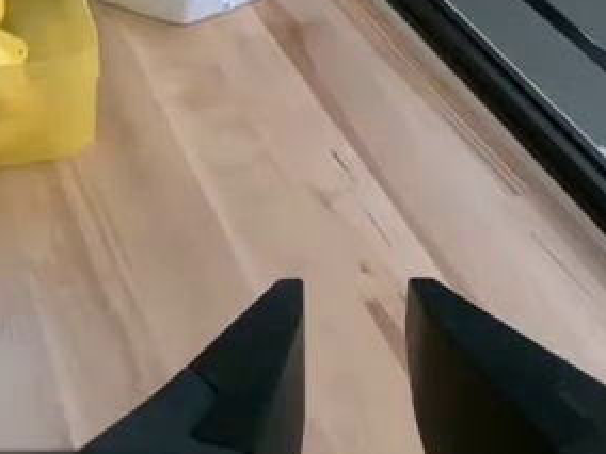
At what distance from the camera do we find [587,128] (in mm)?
1802

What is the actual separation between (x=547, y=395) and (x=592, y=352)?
27.5cm

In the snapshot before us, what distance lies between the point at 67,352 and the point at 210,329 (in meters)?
0.06

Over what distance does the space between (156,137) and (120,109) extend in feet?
0.10

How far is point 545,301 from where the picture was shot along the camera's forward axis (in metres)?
0.34

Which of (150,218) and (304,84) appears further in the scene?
(304,84)

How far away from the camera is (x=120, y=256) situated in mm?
323

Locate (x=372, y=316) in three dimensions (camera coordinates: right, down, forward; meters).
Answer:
(0.031, 0.040, 0.318)

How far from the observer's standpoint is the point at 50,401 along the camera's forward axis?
275 mm

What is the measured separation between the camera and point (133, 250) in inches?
12.85

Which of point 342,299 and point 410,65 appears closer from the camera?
point 342,299

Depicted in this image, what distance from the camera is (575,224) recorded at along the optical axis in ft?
1.21

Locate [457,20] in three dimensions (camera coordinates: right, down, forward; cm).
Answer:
(10.3, -13.8, 45.5)

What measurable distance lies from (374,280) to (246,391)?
0.27 meters

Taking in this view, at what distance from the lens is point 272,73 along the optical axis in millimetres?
423

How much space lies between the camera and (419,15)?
1.526 feet

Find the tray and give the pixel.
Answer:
(62, 39)

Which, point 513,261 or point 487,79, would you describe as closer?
point 513,261
